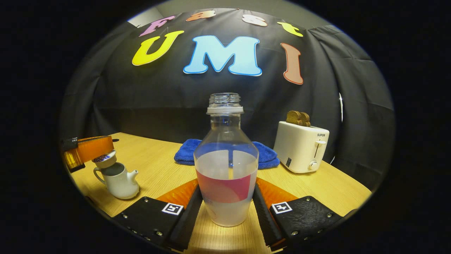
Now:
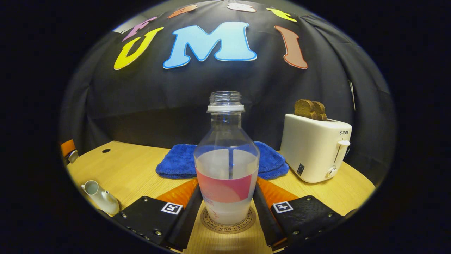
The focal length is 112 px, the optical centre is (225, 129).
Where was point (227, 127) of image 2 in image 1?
moved
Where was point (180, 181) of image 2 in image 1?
hidden
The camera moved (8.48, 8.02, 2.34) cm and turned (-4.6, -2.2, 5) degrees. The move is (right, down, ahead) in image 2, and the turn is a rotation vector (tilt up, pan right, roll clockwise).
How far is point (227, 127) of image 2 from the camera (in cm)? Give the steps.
Same point in image 1: it moved, so can't triangulate
Estimated depth ≈ 9.4 cm
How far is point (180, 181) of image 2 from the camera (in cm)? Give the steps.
Same point in image 1: hidden, so can't triangulate
Estimated depth ≈ 19.6 cm
